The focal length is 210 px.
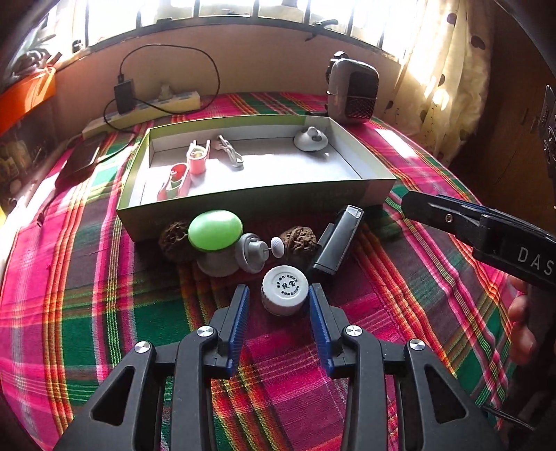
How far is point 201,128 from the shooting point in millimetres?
224

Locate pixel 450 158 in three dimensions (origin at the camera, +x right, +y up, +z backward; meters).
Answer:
(0.686, 0.309, -0.604)

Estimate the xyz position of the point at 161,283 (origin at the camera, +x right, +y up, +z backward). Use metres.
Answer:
(-0.079, -0.032, -0.127)

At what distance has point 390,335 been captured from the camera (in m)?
0.12

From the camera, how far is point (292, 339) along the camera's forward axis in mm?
117

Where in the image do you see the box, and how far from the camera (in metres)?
(243,203), 0.149 metres

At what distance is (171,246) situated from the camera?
0.12 meters

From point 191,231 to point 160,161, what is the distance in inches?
5.89

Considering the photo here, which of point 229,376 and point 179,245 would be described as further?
point 179,245

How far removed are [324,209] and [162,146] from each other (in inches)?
8.12

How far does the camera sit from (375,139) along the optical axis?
0.34 m

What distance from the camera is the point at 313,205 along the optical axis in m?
0.17

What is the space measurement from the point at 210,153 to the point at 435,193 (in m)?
0.32

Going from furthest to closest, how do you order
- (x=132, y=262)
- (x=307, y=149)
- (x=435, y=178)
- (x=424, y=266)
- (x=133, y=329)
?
(x=435, y=178) → (x=307, y=149) → (x=424, y=266) → (x=132, y=262) → (x=133, y=329)

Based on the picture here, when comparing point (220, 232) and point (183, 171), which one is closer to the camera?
point (220, 232)

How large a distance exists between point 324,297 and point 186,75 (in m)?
0.54

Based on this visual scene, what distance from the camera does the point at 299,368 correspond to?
0.10 metres

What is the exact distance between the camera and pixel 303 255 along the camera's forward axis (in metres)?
0.13
